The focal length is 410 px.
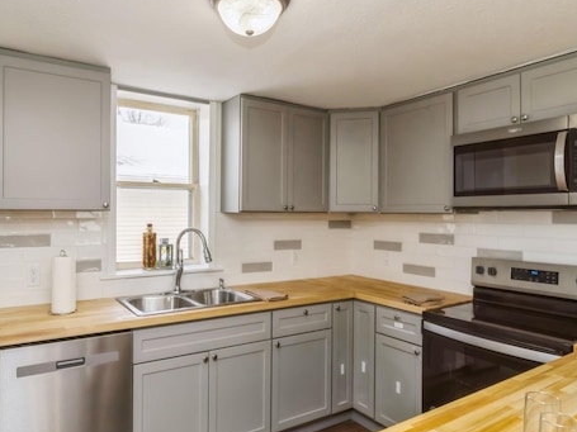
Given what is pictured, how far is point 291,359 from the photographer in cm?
261

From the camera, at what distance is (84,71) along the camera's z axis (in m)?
2.14

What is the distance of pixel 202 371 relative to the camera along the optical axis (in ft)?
7.23

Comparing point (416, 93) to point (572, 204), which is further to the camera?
point (416, 93)

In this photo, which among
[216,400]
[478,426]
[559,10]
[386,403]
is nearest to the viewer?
[478,426]

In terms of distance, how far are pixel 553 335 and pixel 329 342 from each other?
1275 mm

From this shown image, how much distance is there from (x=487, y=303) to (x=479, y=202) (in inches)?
26.9

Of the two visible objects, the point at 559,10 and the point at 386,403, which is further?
the point at 386,403

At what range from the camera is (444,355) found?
235 cm

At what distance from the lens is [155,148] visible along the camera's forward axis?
280 centimetres

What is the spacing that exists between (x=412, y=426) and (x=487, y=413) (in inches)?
9.2

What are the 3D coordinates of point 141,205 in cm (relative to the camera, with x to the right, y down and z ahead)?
(-102, -7, 272)

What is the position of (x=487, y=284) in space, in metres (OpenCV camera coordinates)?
(1.26, 0.45, 2.75)

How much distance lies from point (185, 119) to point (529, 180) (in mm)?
2173

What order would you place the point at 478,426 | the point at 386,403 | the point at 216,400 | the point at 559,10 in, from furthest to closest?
the point at 386,403
the point at 216,400
the point at 559,10
the point at 478,426

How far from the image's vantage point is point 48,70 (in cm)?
203

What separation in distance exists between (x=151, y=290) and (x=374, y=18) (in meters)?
2.00

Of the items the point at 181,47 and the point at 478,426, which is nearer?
the point at 478,426

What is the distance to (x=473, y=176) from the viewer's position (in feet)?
8.41

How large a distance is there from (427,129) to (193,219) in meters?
1.74

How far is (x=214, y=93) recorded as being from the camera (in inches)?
108

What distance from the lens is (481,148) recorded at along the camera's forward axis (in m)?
2.53

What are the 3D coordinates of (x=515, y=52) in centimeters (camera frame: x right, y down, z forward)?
(112, -81, 223)
